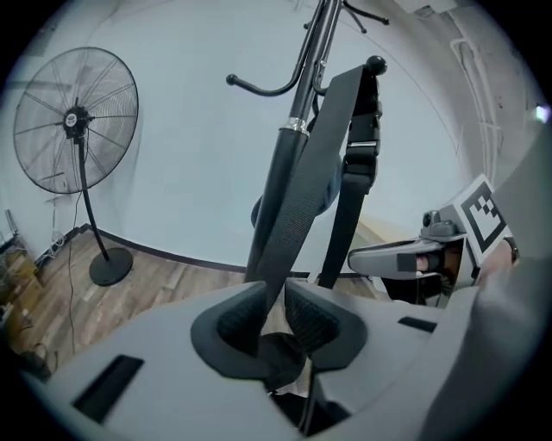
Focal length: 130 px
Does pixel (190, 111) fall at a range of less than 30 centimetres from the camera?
no
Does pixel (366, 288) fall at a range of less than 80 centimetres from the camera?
no
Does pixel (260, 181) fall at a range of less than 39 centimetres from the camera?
no
